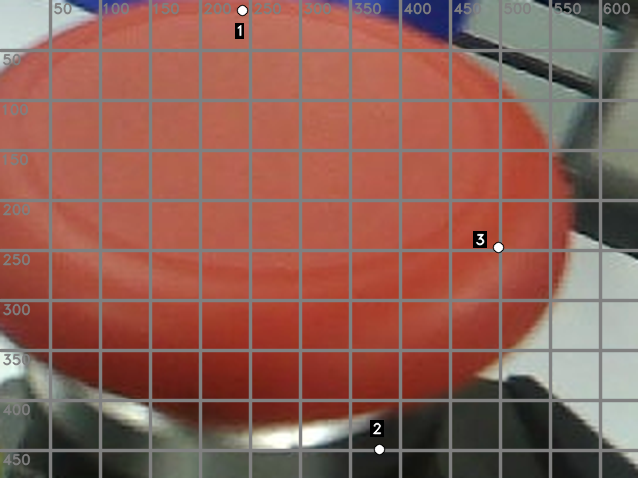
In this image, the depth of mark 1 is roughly 9.7 centimetres.
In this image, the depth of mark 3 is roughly 7.7 centimetres.
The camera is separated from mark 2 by 8.1 centimetres.
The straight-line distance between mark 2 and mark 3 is 1.6 centimetres.
